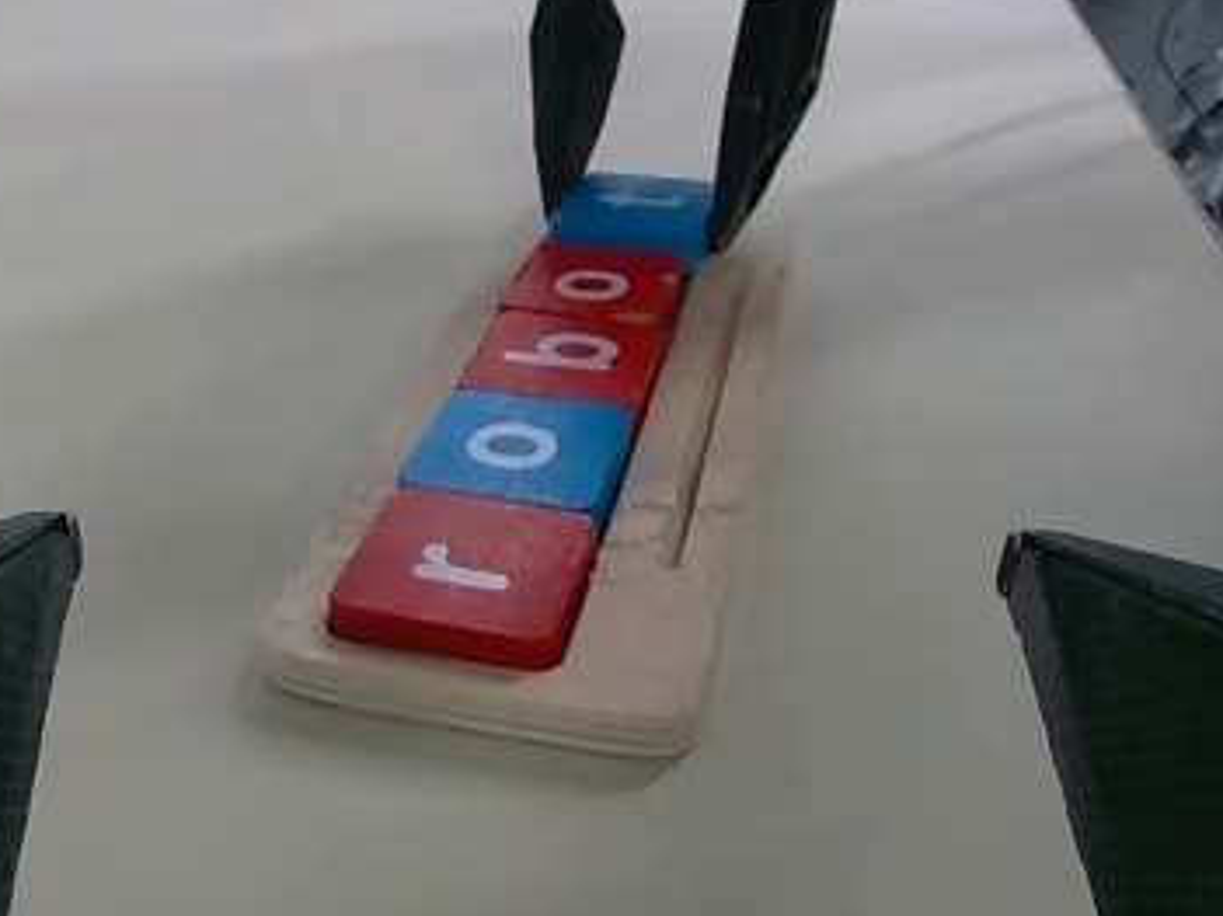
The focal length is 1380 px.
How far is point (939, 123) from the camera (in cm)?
38.5
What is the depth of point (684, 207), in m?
0.303
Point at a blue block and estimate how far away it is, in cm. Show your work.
Position in the image: (513, 447)
Endpoints: (431, 430), (626, 468)
Apparent size = √((626 − 431)² + (468 − 430)²) = 199 px
Physical size ≈ 3.3 cm
Distance = focal length × physical size ÷ apparent size = 1380 × 3.3 ÷ 199 = 22.9 cm
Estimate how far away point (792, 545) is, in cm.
21.7
